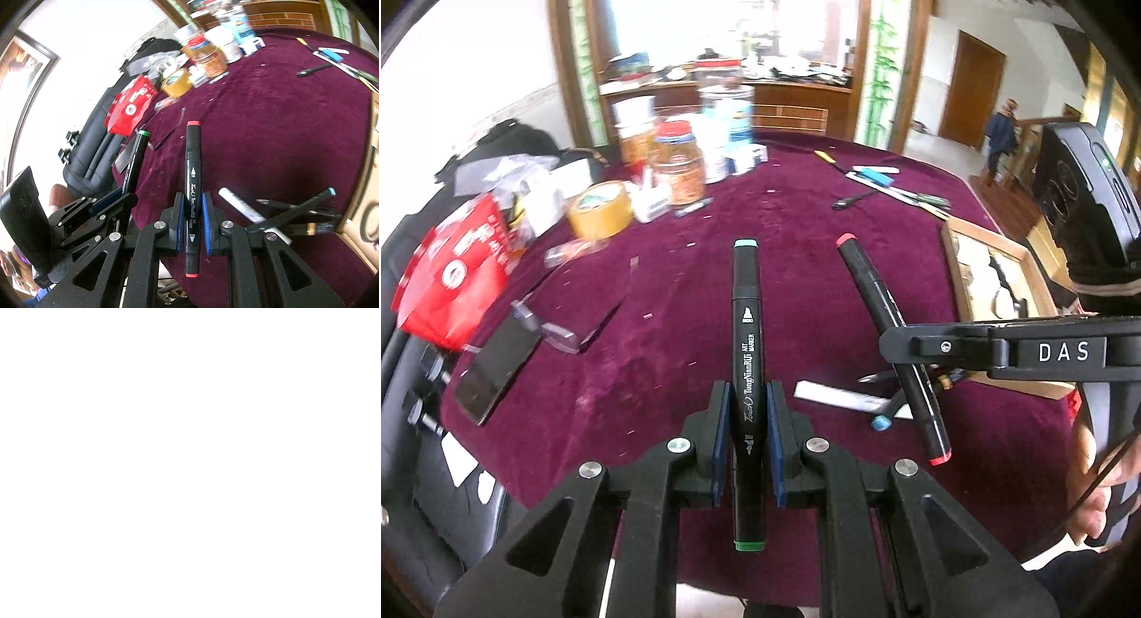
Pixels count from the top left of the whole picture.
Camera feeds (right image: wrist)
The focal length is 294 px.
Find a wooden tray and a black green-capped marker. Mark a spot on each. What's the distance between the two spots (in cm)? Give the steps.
Wooden tray: pixel (956, 266), depth ≈ 34.4 cm
Black green-capped marker: pixel (746, 352), depth ≈ 12.2 cm
Difference across the image ≈ 31.8 cm
Depth difference = 34.4 - 12.2 = 22.2 cm
Total distance = √(difference across the image² + depth difference²) = √(31.8² + 22.2²) = 38.8 cm
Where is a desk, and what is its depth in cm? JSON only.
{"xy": [676, 333], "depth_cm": 30.4}
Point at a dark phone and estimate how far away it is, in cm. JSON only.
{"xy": [497, 361], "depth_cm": 25.7}
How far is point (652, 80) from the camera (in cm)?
102.8
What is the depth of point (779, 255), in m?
0.380
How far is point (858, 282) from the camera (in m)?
0.161
